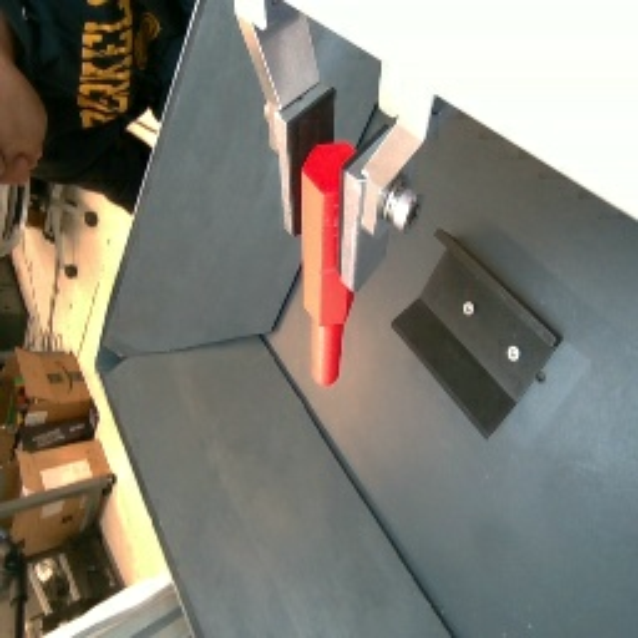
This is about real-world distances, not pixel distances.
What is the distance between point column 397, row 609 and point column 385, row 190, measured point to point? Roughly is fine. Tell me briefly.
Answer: Just about 39 centimetres.
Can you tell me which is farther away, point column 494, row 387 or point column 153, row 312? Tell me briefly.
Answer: Point column 153, row 312 is the farther one.
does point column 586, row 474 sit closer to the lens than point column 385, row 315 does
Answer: yes
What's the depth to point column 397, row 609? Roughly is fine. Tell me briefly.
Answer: About 39 centimetres from the camera.
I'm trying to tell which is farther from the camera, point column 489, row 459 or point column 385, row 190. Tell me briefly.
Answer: Point column 489, row 459 lies farther out.
